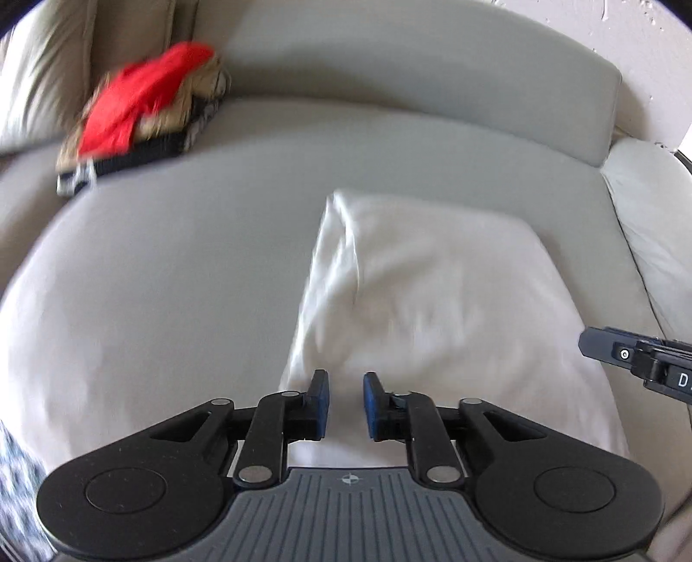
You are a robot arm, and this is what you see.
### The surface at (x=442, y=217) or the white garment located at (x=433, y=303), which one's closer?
Closer: the white garment located at (x=433, y=303)

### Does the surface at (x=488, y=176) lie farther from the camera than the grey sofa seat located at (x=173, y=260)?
yep

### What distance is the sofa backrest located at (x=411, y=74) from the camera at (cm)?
Looks like 44.0 cm.

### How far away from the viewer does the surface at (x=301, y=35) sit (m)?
0.418 m.

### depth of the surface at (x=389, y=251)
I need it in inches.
I'd say 9.2 in.

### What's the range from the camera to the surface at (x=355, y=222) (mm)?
Around 250 mm.

